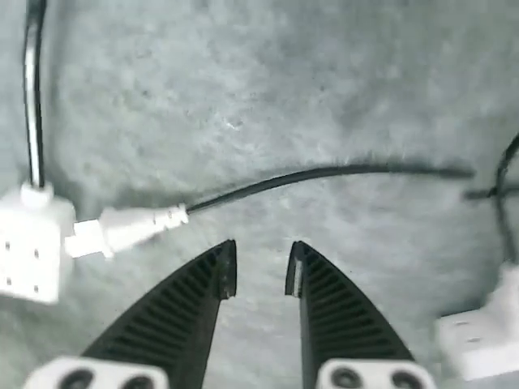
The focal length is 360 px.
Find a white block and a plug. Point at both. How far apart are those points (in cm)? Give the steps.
White block: at (479, 344), depth ≈ 18.7 cm
Plug: at (134, 228), depth ≈ 16.4 cm
Gap across the image ≈ 17.9 cm
Depth gap = 18.7 − 16.4 = 2.3 cm
Straight-line distance = √(gap across the image² + depth gap²) = √(17.9² + 2.3²) = 18.0 cm
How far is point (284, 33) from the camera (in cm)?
13.6
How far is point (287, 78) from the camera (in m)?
0.14
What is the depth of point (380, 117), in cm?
15.2
